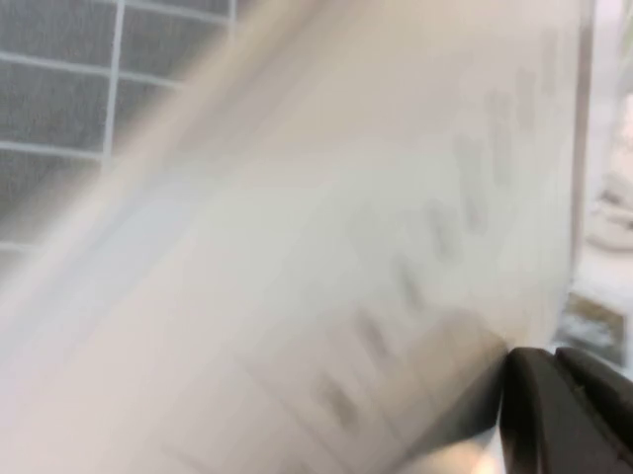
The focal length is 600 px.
Which is nearer to the camera, would you say: point column 566, row 364 or point column 56, row 104? Answer: point column 566, row 364
the depth at point column 162, row 53 (centimetres)? Leave out the unit. Answer: 29.1
What's the depth to point column 75, row 27 (centimetres)? Leave out the unit. Answer: 27.6
What's the range from the camera to point column 62, row 72 (centimetres)? Leave out the unit. Answer: 26.9
Is the gap between the camera and point column 81, row 64 smaller than 60 centimeters? Answer: yes
Any idea how far point column 20, row 58 is from point column 56, row 104 (centimetres)? Leave out the unit. Answer: 2.5
Estimate the true distance between point column 75, row 27 and point column 62, row 72. In centimetres, please. Leave out the unit. Answer: 2.4
how far between point column 81, row 64 and point column 566, row 364
In centimetres, please. Leave out the unit. Answer: 24.9
